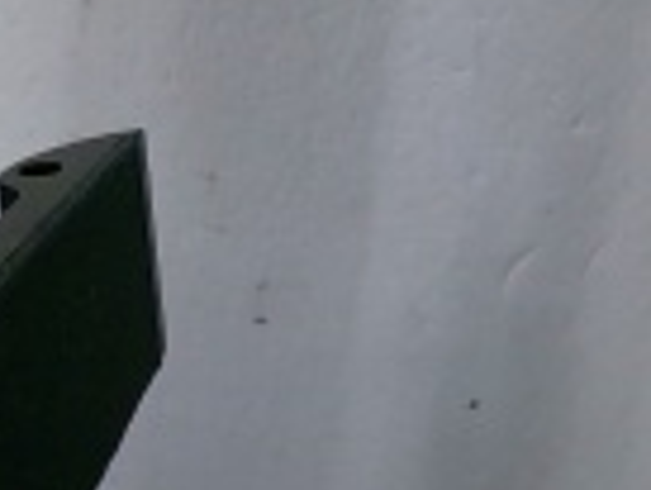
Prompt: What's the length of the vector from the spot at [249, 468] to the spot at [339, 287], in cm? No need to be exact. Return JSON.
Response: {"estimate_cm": 5}

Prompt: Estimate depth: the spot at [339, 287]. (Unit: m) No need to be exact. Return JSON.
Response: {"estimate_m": 0.22}

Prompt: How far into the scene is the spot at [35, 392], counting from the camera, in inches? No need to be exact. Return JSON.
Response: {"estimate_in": 3}

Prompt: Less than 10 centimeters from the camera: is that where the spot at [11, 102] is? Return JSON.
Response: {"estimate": false}

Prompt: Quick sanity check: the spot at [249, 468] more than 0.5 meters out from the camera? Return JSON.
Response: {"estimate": false}

